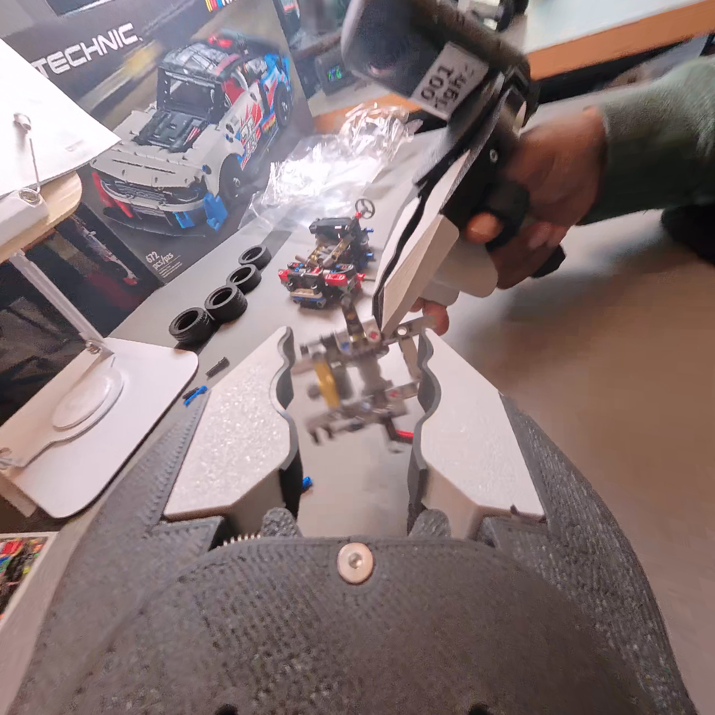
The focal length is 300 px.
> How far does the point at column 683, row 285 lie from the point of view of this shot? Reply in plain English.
The image puts the point at column 683, row 285 at a depth of 20.4 centimetres.
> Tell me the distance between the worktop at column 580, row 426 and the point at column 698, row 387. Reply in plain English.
Straight-line distance, the worktop at column 580, row 426 to the point at column 698, row 387: 6.4 centimetres.
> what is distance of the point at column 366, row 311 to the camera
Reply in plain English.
The distance from the camera to the point at column 366, row 311 comes out to 28.7 centimetres.
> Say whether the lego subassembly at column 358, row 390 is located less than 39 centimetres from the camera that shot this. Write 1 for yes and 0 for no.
1
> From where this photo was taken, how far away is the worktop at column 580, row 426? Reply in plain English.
The estimated depth of the worktop at column 580, row 426 from the camera is 17.1 centimetres.
